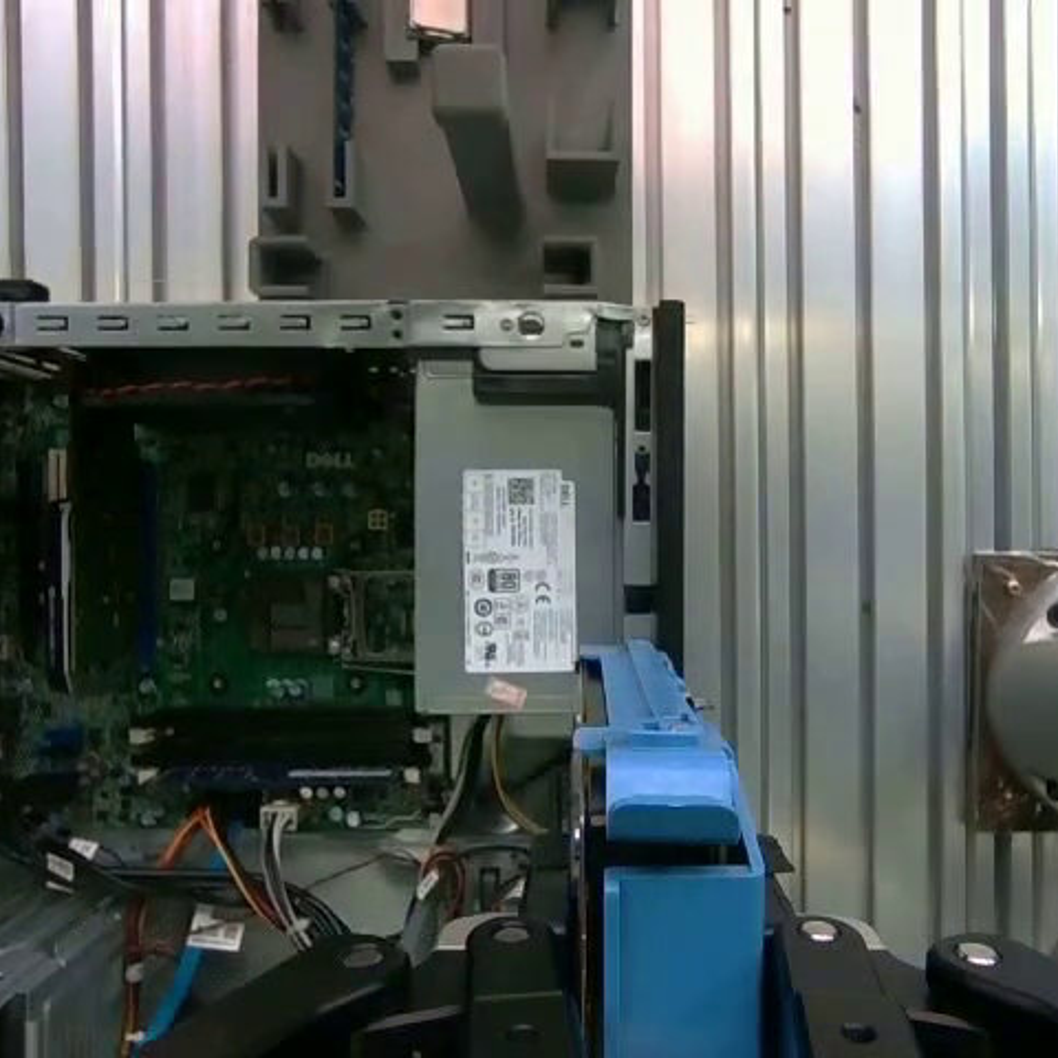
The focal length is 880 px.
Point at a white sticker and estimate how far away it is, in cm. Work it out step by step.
Location: (516, 512)
Edges: (520, 470), (520, 671)
Size in pixels = 671 - 470 = 201 px
True size ≈ 7.7 cm
Depth = focal length · true size / size in pixels = 880 · 7.7 / 201 = 33.7 cm
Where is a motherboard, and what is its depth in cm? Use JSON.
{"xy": [208, 605], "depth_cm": 47.4}
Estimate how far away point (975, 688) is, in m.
0.497
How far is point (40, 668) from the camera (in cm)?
47.1
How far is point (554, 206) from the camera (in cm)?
48.8
